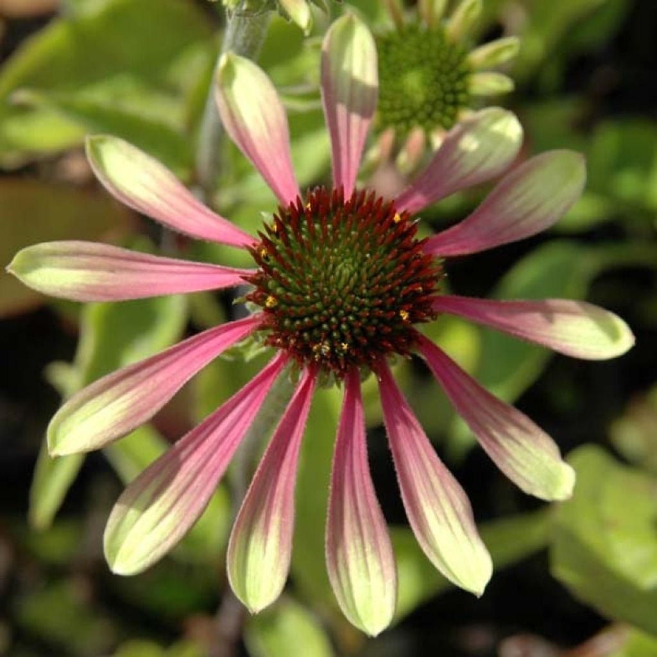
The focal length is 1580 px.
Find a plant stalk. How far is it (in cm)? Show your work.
Location: (212, 125)
Opposite edges: (203, 199), (248, 16)
Size in the image = √((248 - 203)² + (199 - 16)²) = 188 px
Real size ≈ 3.4 cm
Distance from the camera = focal length · real size / size in the image = 1580 · 3.4 / 188 = 28.6 cm
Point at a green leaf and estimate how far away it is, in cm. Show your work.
Location: (494, 538)
Opposite edges: (399, 579), (548, 523)
Size in the image = √((548 - 399)² + (579 - 523)²) = 159 px
Real size ≈ 3.1 cm
Distance from the camera = focal length · real size / size in the image = 1580 · 3.1 / 159 = 30.8 cm
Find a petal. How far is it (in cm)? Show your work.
Location: (357, 527)
Opposite edges: (348, 376), (369, 634)
Size in the image = √((369 - 348)² + (634 - 376)²) = 259 px
Real size ≈ 3.9 cm
Distance from the camera = focal length · real size / size in the image = 1580 · 3.9 / 259 = 23.8 cm
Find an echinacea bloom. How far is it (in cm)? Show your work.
Location: (323, 336)
Opposite edges: (230, 580), (484, 111)
Size in the image = √((484 - 230)² + (580 - 111)²) = 533 px
Real size ≈ 8.3 cm
Distance from the camera = focal length · real size / size in the image = 1580 · 8.3 / 533 = 24.6 cm
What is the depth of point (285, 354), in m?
0.25
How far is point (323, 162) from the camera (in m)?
0.32
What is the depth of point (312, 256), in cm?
24.7
